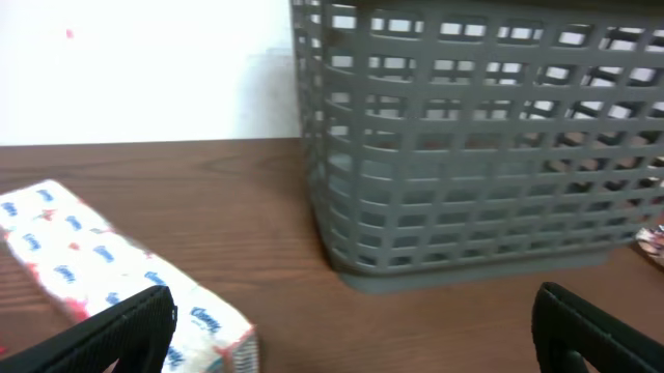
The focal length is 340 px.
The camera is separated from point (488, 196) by 251 millimetres.
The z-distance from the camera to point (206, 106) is 569 millimetres.
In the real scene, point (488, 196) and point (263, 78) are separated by 437 millimetres, point to point.
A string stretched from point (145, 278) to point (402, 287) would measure 214 millimetres.
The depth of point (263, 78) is 566 millimetres.
